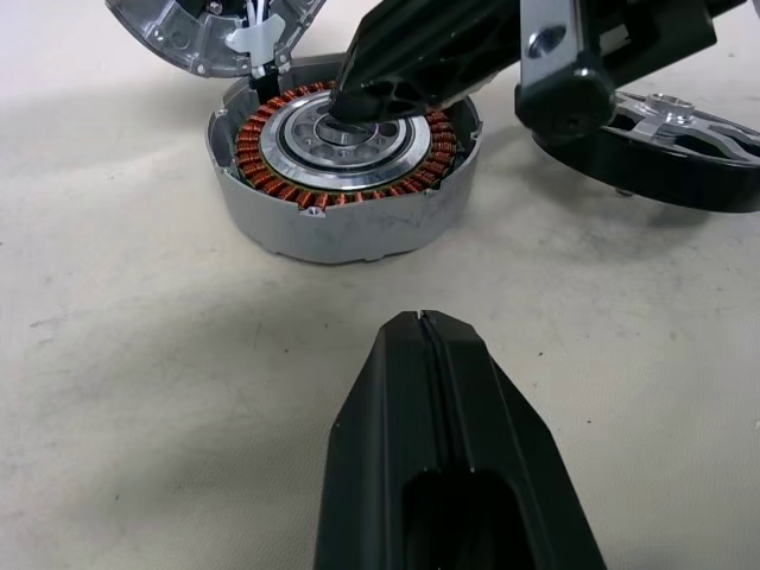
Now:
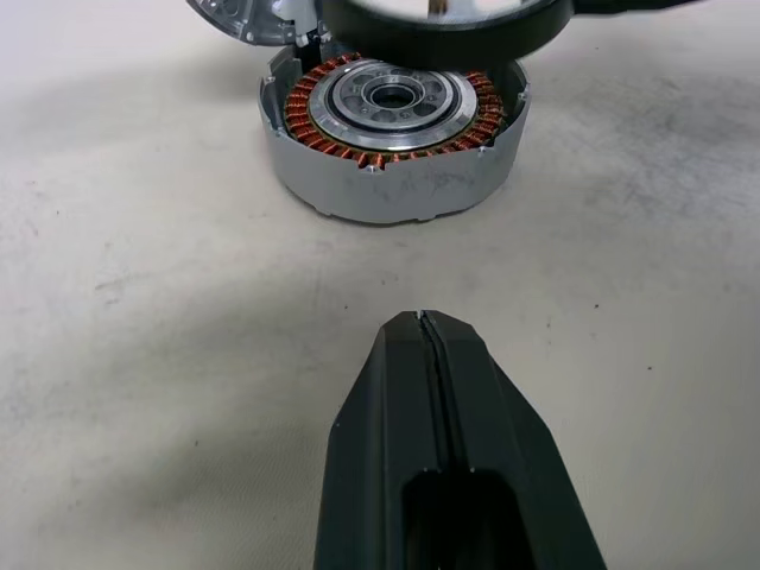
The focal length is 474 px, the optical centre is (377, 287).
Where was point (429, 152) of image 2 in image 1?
[376, 193]
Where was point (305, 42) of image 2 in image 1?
[262, 73]
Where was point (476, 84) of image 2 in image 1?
[432, 121]
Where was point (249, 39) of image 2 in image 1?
[201, 72]
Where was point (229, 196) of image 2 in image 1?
[178, 230]
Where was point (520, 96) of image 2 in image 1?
[472, 136]
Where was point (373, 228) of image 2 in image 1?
[321, 266]
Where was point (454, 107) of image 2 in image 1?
[406, 145]
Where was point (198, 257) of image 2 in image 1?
[141, 294]
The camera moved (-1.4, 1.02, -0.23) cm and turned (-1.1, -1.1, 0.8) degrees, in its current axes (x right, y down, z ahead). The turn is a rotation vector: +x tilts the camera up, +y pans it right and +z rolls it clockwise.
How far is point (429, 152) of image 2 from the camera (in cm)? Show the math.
Match in image 1: (376, 193)
Lens distortion: small
With the camera's turn undone = (376, 193) rotated by (1.1, 1.1, -0.8) degrees = (384, 183)
Shift in x = 384 - 429 = -45 px
Pixels from centre = 384 - 377 = 7 px
Depth = (focal length * move right - pixels from centre * move ahead) / shift = (474 * (-1.4) - 7 * (-0.23)) / (-45) = (-663.6 - (-1.61)) / (-45) = -661.99 / (-45) = 14.7 cm
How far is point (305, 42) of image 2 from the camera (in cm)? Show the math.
Match in image 1: (262, 73)
Lens distortion: small
With the camera's turn undone = (262, 73) rotated by (1.1, 1.1, -0.8) degrees = (268, 65)
Shift in x = 268 - 305 = -37 px
Pixels from centre = 268 - 377 = -109 px
Depth = (focal length * move right - pixels from centre * move ahead) / shift = (474 * (-1.4) - (-109) * (-0.23)) / (-37) = (-663.6 - 25.07) / (-37) = -688.67 / (-37) = 18.6 cm
